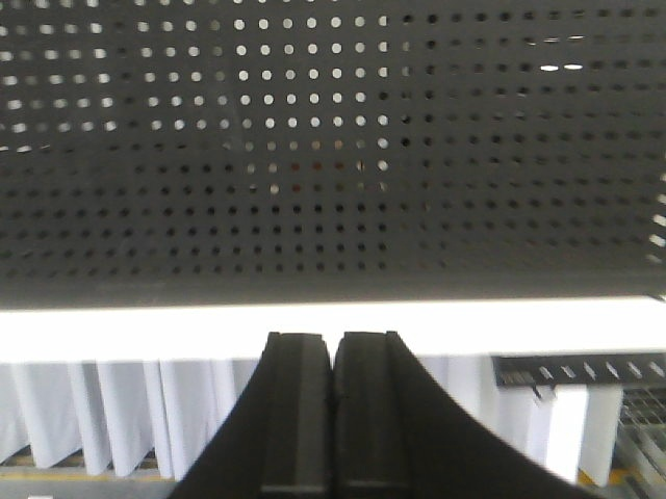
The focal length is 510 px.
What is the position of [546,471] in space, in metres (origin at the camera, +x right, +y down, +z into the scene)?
(0.028, 0.031, 0.067)

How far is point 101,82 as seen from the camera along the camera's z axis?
354 millimetres

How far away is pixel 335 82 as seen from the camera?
355 millimetres

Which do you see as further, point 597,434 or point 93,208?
point 597,434

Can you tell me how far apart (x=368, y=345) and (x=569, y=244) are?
34.0 cm

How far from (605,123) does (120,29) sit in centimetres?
34.0

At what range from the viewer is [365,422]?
0.08 m

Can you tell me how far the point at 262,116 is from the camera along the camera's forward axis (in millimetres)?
361

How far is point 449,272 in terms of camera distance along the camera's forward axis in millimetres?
399

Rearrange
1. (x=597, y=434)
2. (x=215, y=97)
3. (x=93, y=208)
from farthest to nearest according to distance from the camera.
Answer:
(x=597, y=434)
(x=93, y=208)
(x=215, y=97)

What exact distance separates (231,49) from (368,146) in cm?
11.4

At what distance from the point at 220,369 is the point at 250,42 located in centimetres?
99.2

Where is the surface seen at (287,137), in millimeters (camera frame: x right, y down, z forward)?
(-33, -68, 366)

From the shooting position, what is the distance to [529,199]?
0.39 meters

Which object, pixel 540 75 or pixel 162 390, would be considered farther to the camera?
pixel 162 390

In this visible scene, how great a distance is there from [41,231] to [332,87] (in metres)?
0.24

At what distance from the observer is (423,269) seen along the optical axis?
1.308 feet

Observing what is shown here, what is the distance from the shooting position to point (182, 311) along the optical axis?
403 mm

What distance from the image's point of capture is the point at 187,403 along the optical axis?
4.056 ft

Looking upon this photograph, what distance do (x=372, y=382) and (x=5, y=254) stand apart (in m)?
0.40

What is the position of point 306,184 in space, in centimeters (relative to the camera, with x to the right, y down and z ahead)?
(-2.0, -3.6, 37.8)

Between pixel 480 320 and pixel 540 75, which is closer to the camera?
pixel 540 75

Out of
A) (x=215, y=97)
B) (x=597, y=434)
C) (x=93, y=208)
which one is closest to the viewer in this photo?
(x=215, y=97)
